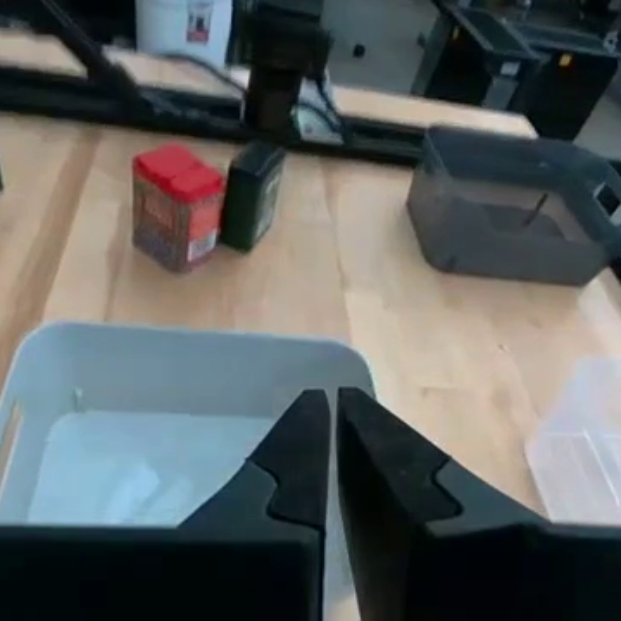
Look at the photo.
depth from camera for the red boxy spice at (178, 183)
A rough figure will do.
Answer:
approx. 41 centimetres
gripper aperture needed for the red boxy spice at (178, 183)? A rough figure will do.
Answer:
approx. 7 centimetres
